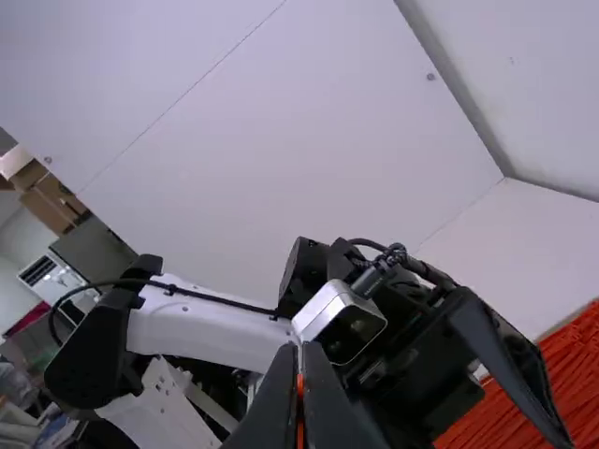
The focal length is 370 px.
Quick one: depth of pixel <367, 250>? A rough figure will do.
approx. 883 mm

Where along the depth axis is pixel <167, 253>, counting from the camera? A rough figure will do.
approx. 849 mm

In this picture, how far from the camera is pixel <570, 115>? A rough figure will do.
approx. 585 mm

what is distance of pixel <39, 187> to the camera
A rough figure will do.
approx. 2583 mm

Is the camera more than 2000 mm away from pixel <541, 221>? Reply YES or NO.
NO

